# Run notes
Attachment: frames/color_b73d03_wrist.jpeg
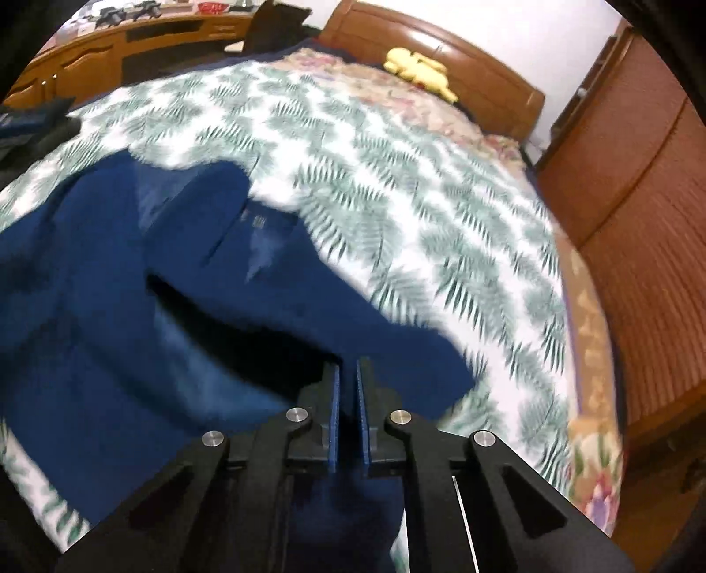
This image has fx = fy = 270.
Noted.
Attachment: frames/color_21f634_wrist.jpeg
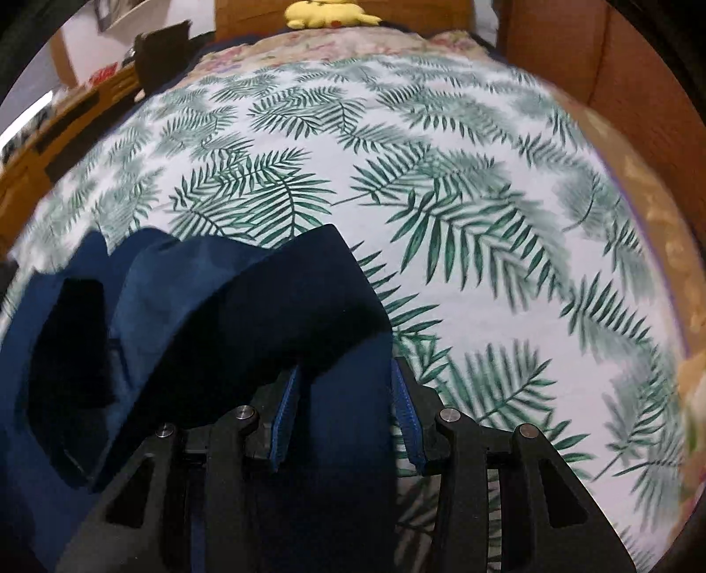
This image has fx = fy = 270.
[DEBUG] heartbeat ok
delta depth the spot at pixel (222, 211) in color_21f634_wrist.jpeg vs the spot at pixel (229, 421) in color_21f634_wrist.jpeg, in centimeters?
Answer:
14.7
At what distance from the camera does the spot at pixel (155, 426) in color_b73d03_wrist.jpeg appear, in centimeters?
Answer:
11.2
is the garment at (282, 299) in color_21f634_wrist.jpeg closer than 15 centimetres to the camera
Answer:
Yes.
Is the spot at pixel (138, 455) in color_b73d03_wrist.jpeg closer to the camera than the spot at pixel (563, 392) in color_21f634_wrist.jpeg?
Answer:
Yes.
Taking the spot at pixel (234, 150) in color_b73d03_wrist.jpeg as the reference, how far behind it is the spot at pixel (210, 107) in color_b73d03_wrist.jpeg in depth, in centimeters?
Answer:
6.5
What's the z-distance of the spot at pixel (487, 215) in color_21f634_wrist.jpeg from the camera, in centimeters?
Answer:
18.7
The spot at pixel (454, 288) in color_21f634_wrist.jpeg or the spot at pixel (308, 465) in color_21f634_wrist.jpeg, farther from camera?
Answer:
spot at pixel (454, 288) in color_21f634_wrist.jpeg
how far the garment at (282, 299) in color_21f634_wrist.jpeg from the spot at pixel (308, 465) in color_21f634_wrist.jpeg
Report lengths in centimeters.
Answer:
7.7
